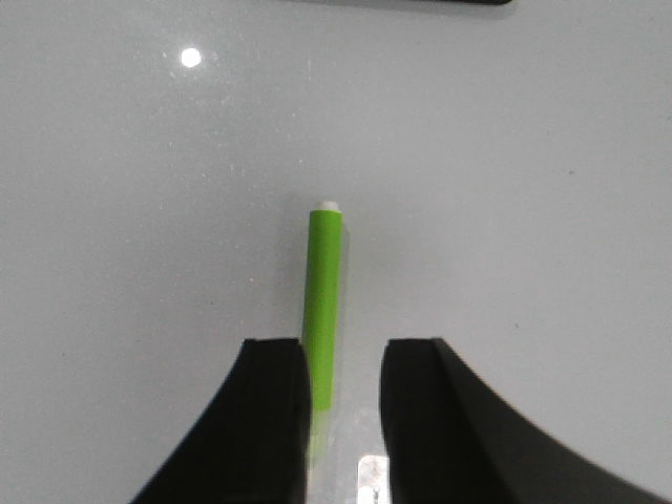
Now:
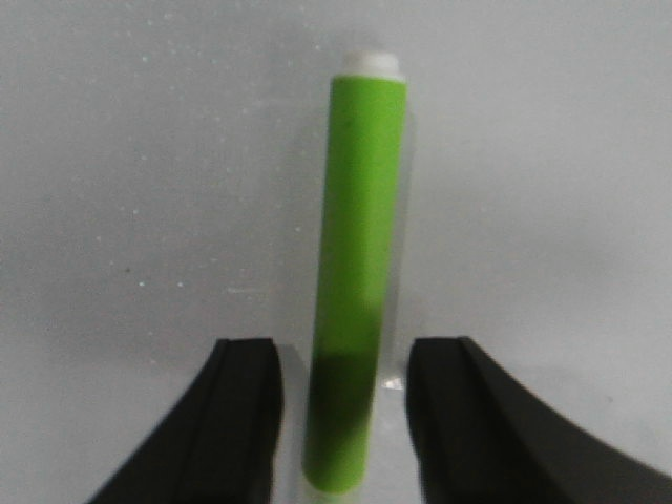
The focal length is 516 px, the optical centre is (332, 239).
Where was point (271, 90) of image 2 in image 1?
[282, 219]
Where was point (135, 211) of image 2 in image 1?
[216, 275]
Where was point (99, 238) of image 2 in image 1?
[196, 289]
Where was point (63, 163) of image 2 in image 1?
[183, 253]
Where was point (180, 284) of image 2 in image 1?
[234, 311]
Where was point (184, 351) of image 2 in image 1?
[234, 347]
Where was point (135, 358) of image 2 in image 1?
[209, 352]
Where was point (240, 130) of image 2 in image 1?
[267, 237]
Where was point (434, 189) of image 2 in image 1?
[358, 262]
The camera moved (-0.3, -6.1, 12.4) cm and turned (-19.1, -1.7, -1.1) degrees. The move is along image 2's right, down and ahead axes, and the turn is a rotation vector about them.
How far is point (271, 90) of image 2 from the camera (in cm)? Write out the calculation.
In image 1: (282, 219)
Lens distortion: small
With the camera's turn undone = (282, 219) rotated by (19.1, 1.7, 1.1) degrees = (297, 37)
Disparity in y = 37 - 90 = -53 px
Pixels from centre = 37 - 239 = -202 px
Depth = (focal length · move down - pixels from centre · move ahead) / disparity = (516 · (-6.1) - (-202) · 12.4) / (-53) = (-3147.6 - (-2504.8)) / (-53) = -642.8 / (-53) = 12.1 cm
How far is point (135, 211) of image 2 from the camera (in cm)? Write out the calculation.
In image 1: (216, 275)
Lens distortion: small
With the camera's turn undone = (216, 275) rotated by (19.1, 1.7, 1.1) degrees = (229, 98)
Disparity in y = 98 - 211 = -113 px
Pixels from centre = 98 - 239 = -141 px
Depth = (focal length · move down - pixels from centre · move ahead) / disparity = (516 · (-6.1) - (-141) · 12.4) / (-113) = (-3147.6 - (-1748.4)) / (-113) = -1399.2 / (-113) = 12.4 cm
